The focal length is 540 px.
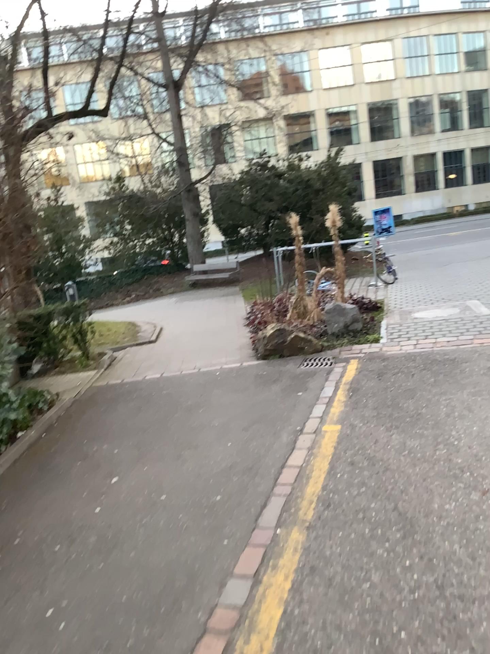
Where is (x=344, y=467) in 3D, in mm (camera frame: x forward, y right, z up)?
(3436, 640, -937)

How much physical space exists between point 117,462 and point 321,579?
209 cm

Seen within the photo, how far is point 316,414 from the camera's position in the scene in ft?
14.8

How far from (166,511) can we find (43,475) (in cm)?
125

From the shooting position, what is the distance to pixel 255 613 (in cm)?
222

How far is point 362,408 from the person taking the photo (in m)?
4.46

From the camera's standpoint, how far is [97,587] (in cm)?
252

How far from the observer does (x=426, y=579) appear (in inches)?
88.3

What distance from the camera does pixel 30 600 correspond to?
2484 mm

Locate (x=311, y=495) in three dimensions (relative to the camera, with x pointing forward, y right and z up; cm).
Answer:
(313, 39, -102)

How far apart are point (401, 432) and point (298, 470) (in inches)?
33.9

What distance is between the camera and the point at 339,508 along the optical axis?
294cm

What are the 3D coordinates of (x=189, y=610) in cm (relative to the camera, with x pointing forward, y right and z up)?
(229, -23, -123)

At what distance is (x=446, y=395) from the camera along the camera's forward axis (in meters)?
4.44

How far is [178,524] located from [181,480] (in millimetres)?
562

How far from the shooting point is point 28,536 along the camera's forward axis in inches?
121
